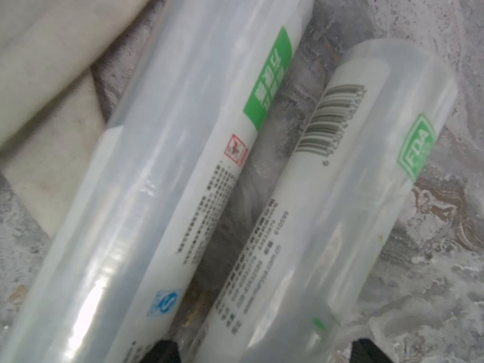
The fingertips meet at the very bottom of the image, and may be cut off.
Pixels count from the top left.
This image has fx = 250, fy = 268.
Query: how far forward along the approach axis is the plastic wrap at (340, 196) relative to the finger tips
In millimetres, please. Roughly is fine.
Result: 14 mm.
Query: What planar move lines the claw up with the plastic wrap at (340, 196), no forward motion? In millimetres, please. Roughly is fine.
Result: Right 24 mm; up 56 mm.
